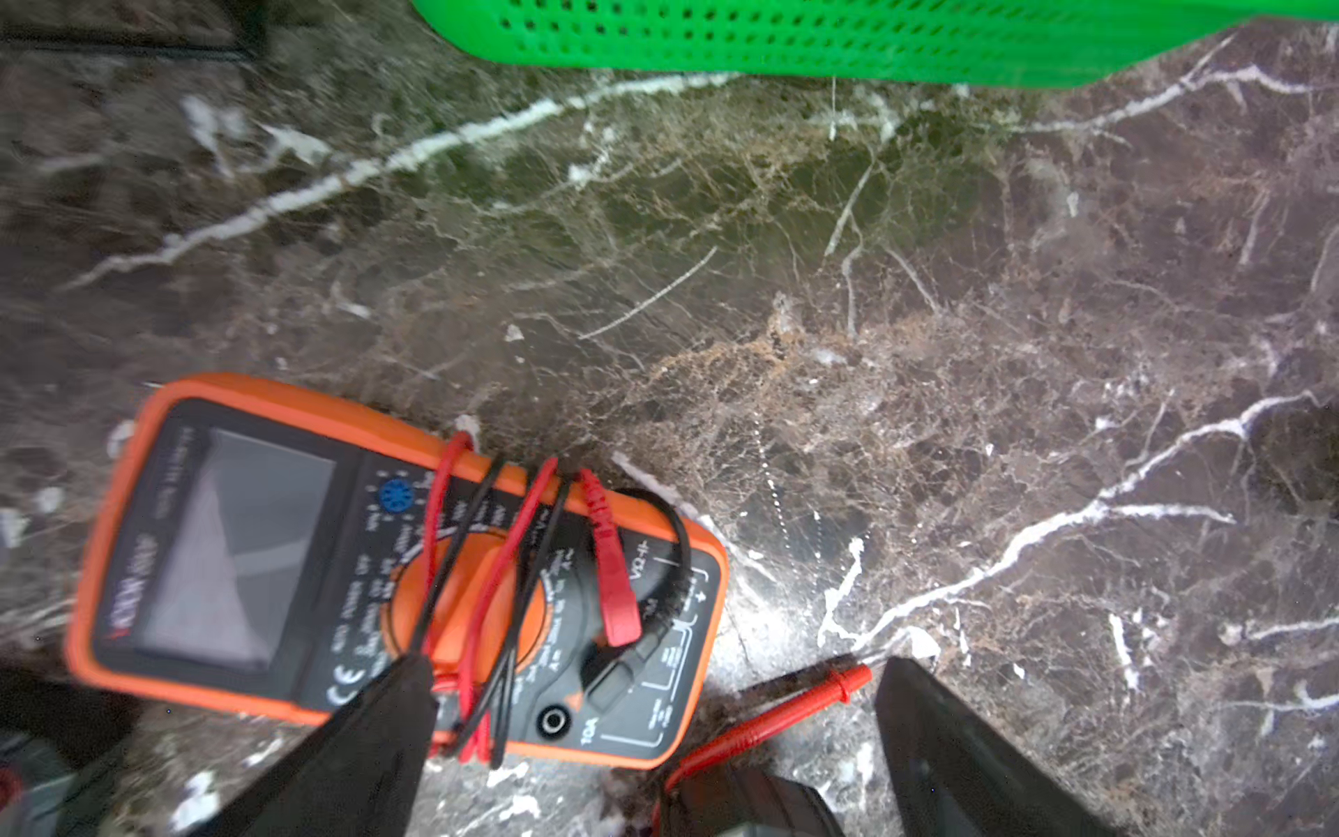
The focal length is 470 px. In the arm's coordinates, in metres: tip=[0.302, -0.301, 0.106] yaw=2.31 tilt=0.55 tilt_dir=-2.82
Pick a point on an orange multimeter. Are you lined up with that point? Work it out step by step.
Orange multimeter: pixel (362, 558)
Spot straight below the gripper: (622, 613)
Gap right in the image ≈ -0.071 m
Gap up in the image ≈ 0.015 m
Image right, in the arm's axes = (cos(yaw), sin(yaw)) = (cos(2.31), sin(2.31)) = (-0.674, 0.739)
Image up, in the arm's axes = (-sin(yaw), cos(yaw)) = (-0.739, -0.674)
Move = gap right × image right + gap up × image up = -0.071 × (-0.674, 0.739) + 0.015 × (-0.739, -0.674) = (0.037, -0.063) m
New position = tip + move = (0.302, -0.301) + (0.037, -0.063) = (0.339, -0.364) m
Length of the move = √(0.037² + (-0.063)²) = 0.073 m
Lined up (within 0.02 m)? 0.073 ≥ 0.02, so no
